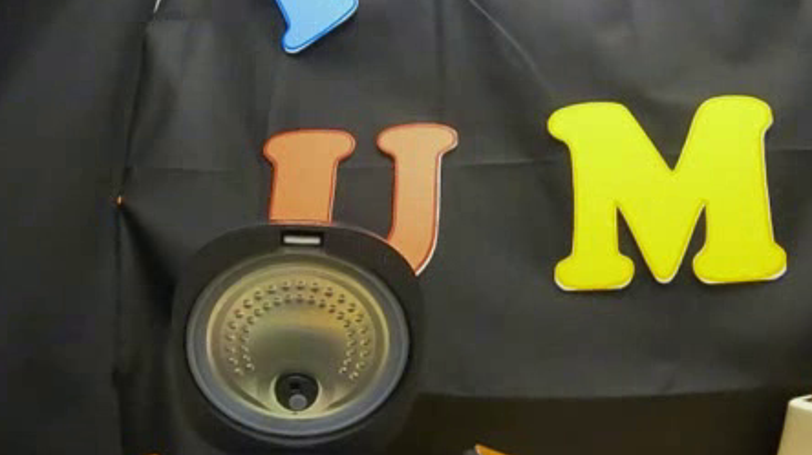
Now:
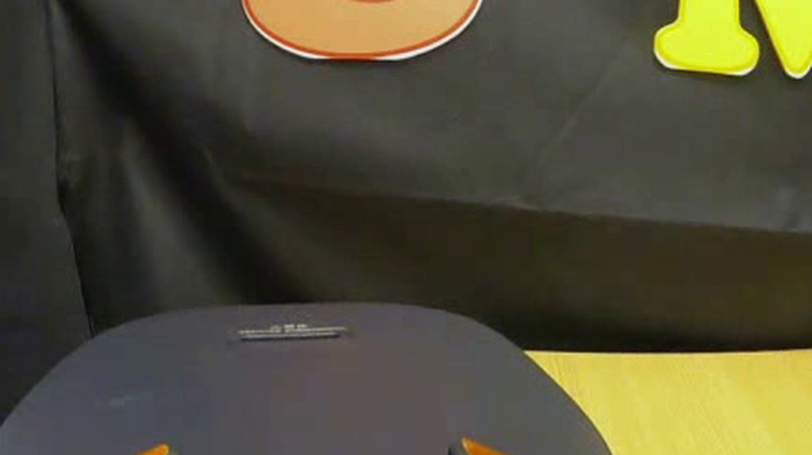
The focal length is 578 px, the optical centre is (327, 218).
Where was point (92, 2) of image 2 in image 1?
[152, 233]
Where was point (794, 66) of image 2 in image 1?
[663, 274]
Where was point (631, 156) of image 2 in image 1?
[540, 354]
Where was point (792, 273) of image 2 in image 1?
[681, 426]
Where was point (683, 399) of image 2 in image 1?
out of view
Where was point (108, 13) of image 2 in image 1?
[164, 241]
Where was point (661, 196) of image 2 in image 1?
[564, 381]
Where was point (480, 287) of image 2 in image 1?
out of view
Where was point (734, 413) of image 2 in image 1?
out of view
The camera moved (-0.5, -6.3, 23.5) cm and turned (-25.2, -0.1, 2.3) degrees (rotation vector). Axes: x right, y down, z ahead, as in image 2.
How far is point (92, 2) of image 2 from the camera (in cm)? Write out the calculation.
Same point in image 1: (152, 233)
Lens distortion: too large to triangulate
Depth ≈ 65.9 cm
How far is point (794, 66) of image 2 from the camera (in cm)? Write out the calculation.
Same point in image 1: (663, 274)
Lens distortion: too large to triangulate
Depth ≈ 40.0 cm
